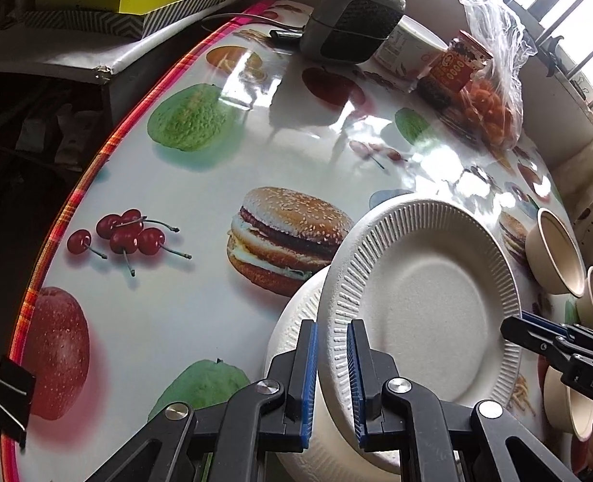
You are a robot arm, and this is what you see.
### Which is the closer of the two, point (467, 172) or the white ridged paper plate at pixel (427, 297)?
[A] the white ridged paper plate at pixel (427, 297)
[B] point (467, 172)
A

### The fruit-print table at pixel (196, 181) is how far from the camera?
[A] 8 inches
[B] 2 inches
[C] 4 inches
A

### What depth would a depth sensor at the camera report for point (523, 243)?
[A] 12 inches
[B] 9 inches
A

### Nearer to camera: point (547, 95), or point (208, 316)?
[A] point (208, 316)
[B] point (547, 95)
A

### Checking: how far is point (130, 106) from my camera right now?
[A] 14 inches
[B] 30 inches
A

